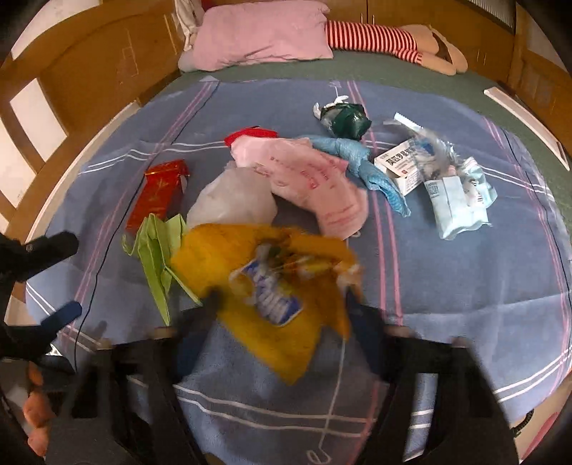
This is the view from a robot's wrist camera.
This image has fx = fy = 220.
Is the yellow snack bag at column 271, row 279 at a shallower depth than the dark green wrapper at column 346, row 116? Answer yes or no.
yes
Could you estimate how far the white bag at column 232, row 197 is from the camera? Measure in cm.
15.7 centimetres
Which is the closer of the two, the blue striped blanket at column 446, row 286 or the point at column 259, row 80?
the blue striped blanket at column 446, row 286
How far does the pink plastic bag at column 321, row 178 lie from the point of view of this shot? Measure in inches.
7.1 inches
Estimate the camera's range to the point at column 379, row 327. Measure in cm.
7.8 centimetres
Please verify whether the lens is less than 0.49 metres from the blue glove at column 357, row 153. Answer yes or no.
yes
